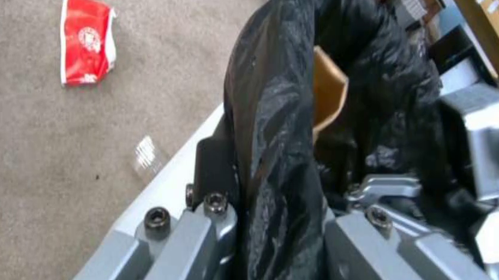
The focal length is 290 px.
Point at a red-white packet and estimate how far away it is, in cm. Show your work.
Location: (88, 48)
Edges: (61, 38), (112, 37)
Size in the image = sqrt((112 - 61)^2 + (38 - 37)^2) = 51 px
Physical size ≈ 9.7 cm
Distance from the camera = focal length * physical size / size in the image = 290 * 9.7 / 51 = 55.2 cm
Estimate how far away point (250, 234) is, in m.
0.08
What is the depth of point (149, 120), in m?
0.62
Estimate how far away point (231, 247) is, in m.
0.09
